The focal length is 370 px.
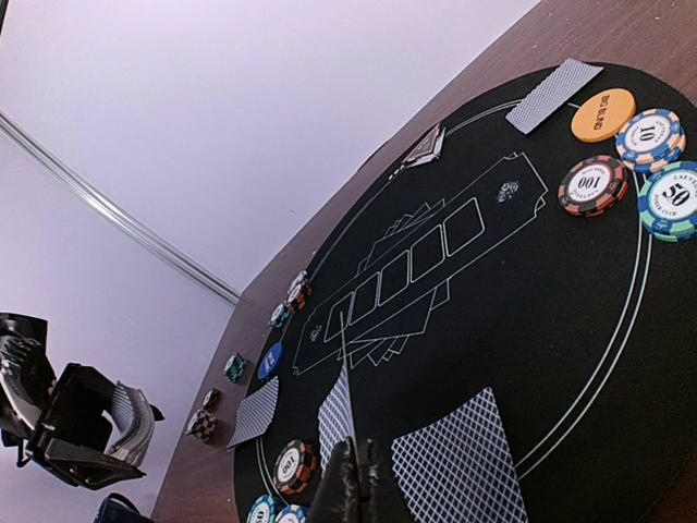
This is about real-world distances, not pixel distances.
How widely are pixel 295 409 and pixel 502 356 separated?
0.639 feet

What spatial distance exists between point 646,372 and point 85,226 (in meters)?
0.968

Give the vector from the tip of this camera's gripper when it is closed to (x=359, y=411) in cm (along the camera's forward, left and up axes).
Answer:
(12.9, -0.2, -4.2)

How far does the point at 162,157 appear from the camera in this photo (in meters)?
0.686

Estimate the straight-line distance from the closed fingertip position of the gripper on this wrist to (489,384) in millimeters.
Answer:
88

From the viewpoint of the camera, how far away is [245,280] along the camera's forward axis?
87.1 cm

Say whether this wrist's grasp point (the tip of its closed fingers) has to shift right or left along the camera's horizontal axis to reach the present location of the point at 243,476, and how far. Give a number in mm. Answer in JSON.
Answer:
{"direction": "left", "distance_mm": 102}

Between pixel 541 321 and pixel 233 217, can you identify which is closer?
pixel 541 321

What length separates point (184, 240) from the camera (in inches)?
32.20

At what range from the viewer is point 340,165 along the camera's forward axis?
657 millimetres

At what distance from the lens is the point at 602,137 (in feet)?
0.578

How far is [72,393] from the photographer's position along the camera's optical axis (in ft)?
0.772

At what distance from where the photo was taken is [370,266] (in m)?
0.347

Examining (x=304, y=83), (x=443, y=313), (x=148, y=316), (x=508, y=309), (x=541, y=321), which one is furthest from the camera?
(x=148, y=316)

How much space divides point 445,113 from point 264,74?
0.323m

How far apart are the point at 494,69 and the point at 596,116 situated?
0.847ft

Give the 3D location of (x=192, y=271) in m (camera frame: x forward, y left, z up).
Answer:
(0.856, 0.399, -0.032)

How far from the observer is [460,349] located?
186mm

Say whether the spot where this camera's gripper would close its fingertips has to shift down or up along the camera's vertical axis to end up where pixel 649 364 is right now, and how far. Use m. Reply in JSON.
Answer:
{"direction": "up", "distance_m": 0.017}

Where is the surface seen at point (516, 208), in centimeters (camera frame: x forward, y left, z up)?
(21.6, -10.2, 3.1)

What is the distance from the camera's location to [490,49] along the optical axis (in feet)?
1.536

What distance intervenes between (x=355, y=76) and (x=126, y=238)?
2.134 feet

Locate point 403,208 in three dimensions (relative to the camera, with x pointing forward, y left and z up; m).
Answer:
(0.368, -0.050, 0.050)

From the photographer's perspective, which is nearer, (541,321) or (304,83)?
(541,321)

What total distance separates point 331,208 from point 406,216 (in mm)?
298

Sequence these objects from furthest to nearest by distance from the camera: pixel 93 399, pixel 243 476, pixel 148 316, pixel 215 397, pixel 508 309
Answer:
pixel 148 316 → pixel 215 397 → pixel 243 476 → pixel 93 399 → pixel 508 309

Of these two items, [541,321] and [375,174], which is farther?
[375,174]
